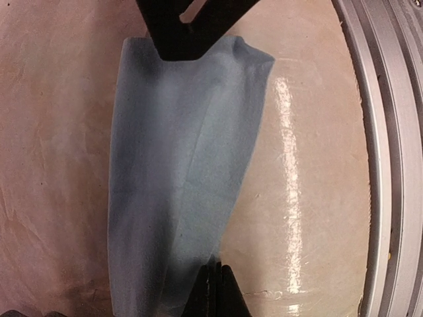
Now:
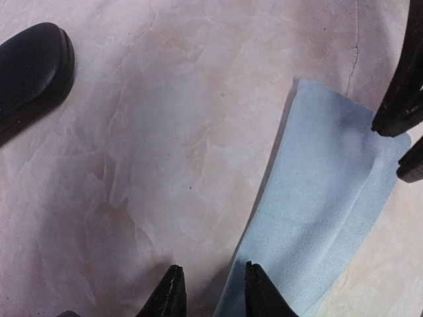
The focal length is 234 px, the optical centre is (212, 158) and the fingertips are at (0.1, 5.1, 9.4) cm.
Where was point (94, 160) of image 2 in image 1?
out of view
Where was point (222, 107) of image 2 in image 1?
[43, 105]
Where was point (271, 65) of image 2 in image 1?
[73, 41]
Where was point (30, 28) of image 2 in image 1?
out of view
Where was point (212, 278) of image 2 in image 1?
[84, 253]
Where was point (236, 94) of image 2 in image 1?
[50, 86]
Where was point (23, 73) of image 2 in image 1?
out of view
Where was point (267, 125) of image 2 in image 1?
[76, 101]
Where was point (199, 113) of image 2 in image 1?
[30, 120]
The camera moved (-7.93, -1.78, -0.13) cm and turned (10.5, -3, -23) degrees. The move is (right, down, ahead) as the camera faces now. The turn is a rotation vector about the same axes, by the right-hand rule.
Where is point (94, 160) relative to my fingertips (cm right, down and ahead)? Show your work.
Match in image 1: out of view, so can't triangulate
Estimated depth ≈ 11.3 cm
Right of the camera ≈ -6.2 cm
Down from the camera ≈ 0.1 cm
Offset = (right, down, depth) − fingertips = (-6.2, 0.1, 11.3) − (0.1, 5.1, 9.4) = (-6.3, -5.0, 1.9) cm
If I closed now, would that point be between the fingertips? no
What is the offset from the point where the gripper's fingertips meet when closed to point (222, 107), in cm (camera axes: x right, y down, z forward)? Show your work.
Match in image 1: (43, 105)
Lens distortion: too large to triangulate
Estimated depth ≈ 11.8 cm
Right of the camera = (x − centre x) × depth ÷ focal length = (222 − 212) × 11.8 ÷ 234 = 0.5 cm
Down from the camera = (y − centre y) × depth ÷ focal length = (107 − 158) × 11.8 ÷ 234 = -2.6 cm
Offset = (right, down, depth) − fingertips = (0.5, -2.6, 11.8) − (0.1, 5.1, 9.4) = (0.4, -7.7, 2.4) cm
If I closed now, would that point be between the fingertips? no
